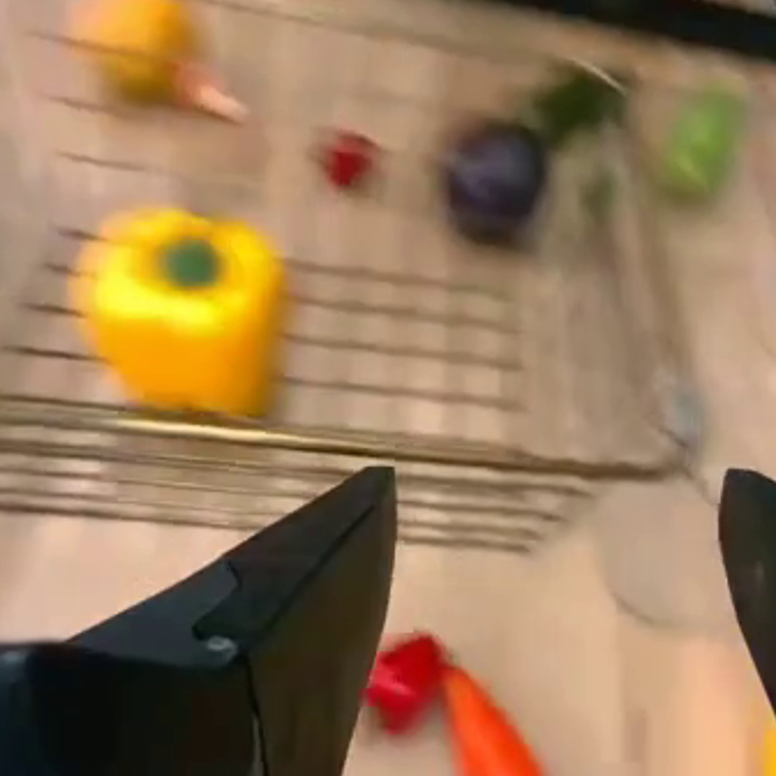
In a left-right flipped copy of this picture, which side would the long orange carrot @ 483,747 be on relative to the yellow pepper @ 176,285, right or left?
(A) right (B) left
B
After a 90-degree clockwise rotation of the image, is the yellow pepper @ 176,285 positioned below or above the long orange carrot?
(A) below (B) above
B
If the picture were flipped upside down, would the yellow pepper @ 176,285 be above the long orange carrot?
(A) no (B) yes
A
